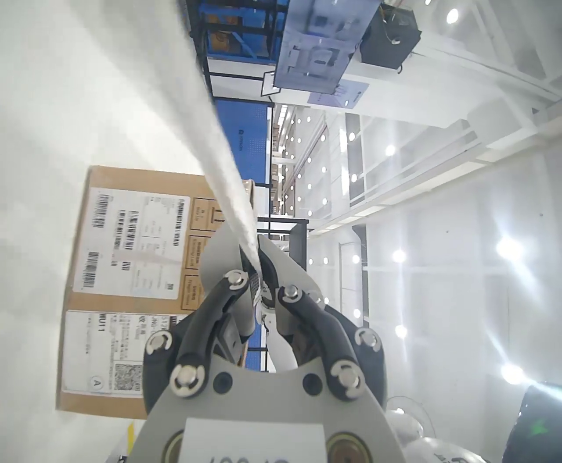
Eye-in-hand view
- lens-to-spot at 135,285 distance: 19 cm
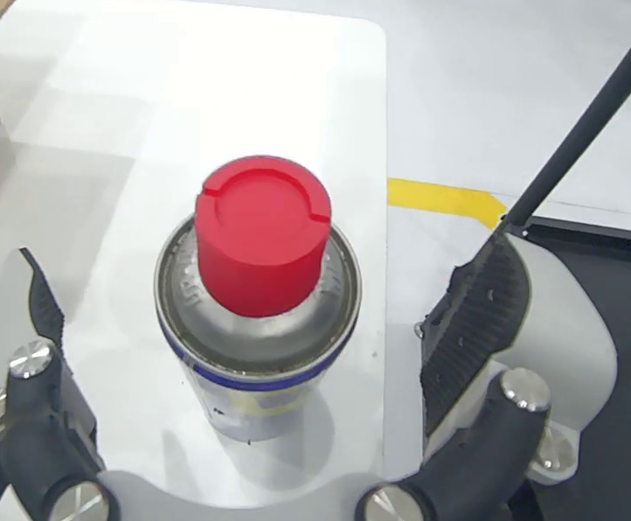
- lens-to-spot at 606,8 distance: 184 cm
